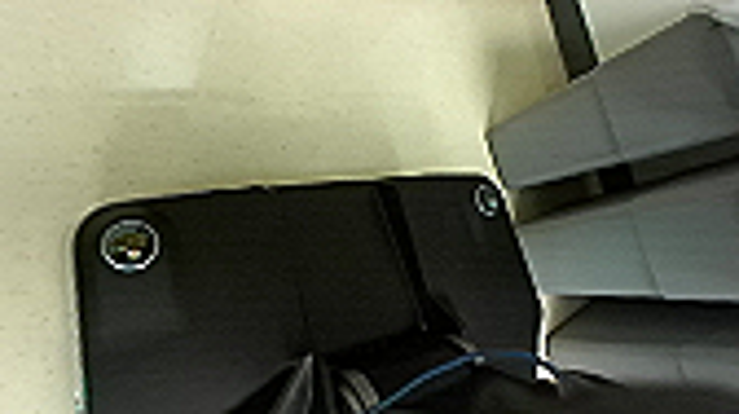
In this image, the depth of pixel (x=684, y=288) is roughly 811 millimetres.
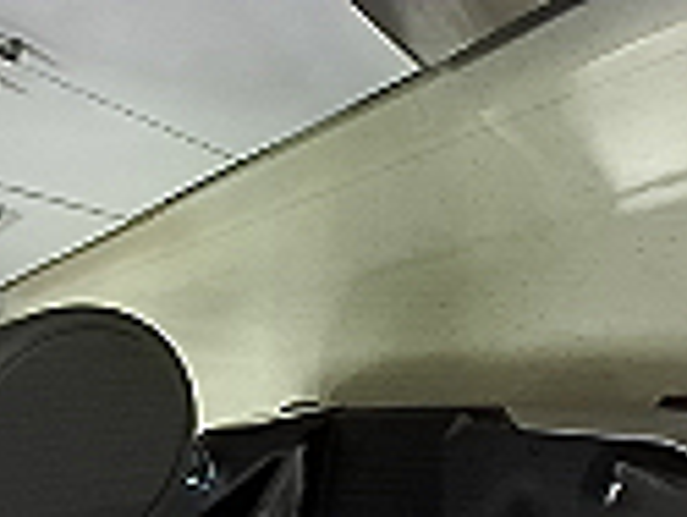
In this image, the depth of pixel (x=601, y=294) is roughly 670 millimetres.
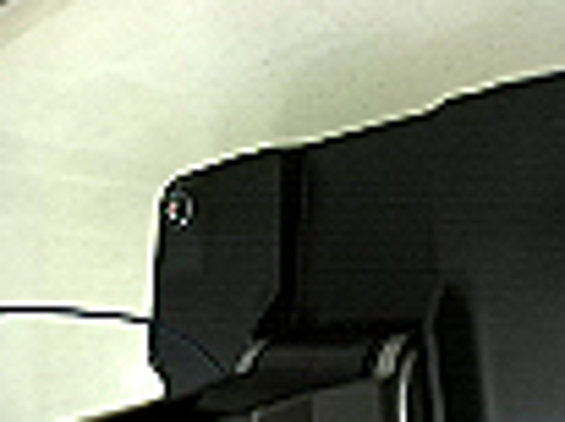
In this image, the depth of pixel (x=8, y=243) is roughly 1529 millimetres.
